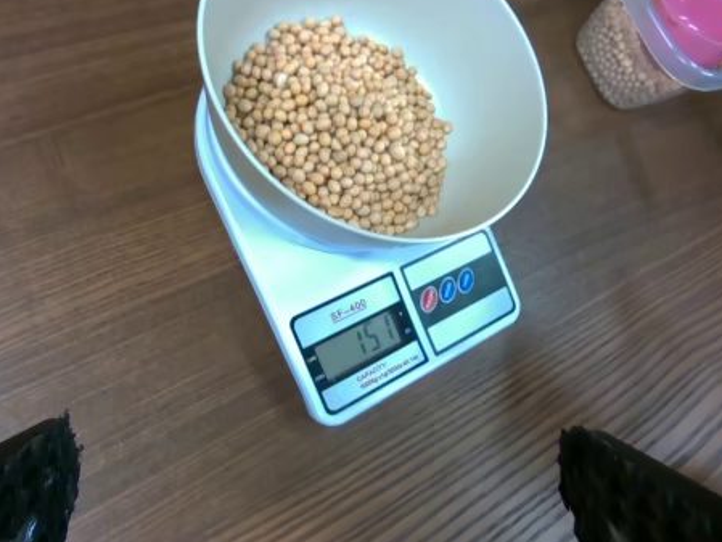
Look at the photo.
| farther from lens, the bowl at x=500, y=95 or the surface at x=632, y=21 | the surface at x=632, y=21 |
